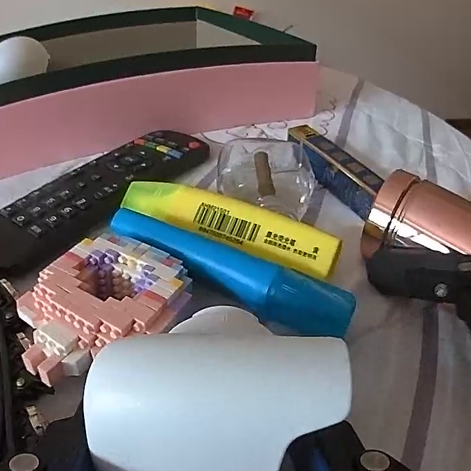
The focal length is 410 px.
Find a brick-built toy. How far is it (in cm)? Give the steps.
Position in the image: (111, 288)
Endpoints: (20, 339), (175, 258)
Apparent size = √((175 - 20)² + (339 - 258)²) = 175 px
Real size ≈ 6.2 cm
Distance from the camera = focal length × real size / apparent size = 410 × 6.2 / 175 = 14.5 cm
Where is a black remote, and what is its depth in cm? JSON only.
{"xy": [48, 220], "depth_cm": 16.9}
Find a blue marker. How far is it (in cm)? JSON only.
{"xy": [286, 297], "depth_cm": 13.3}
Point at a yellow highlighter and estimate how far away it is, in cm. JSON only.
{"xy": [268, 235], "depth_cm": 15.5}
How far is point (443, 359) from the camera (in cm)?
12.9
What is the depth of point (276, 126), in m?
0.271
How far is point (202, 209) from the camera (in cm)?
16.8
